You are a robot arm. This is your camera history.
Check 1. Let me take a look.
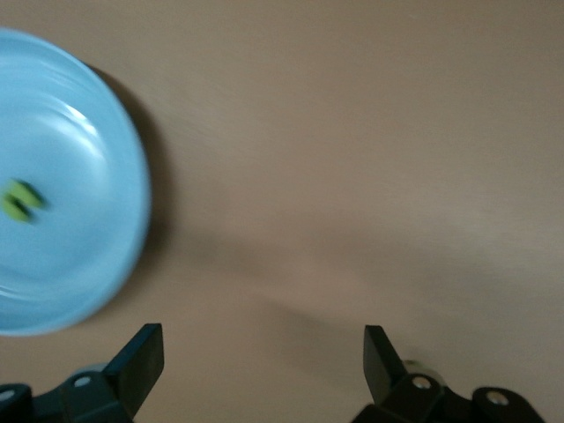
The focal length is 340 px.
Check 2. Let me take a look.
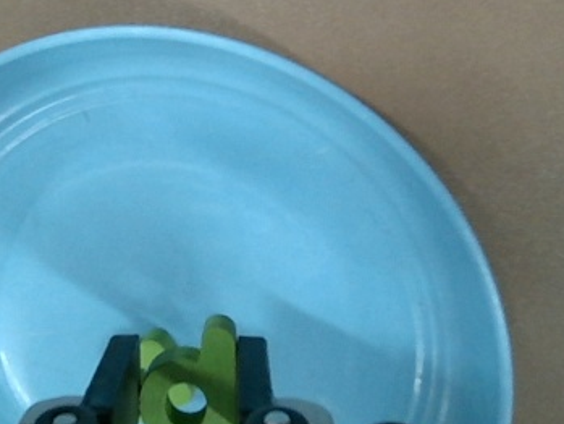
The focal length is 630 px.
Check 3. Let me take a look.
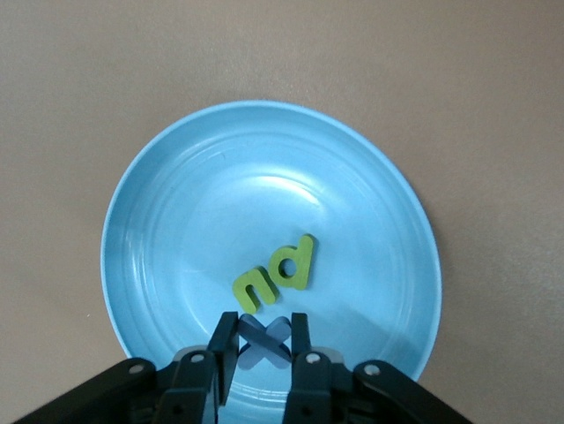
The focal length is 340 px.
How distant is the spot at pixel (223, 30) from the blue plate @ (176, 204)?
10.8 cm
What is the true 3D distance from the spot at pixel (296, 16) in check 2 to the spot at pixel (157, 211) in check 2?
6.9 cm
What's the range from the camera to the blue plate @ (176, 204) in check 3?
21.3 cm
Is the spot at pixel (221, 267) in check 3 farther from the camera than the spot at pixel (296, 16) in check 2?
yes
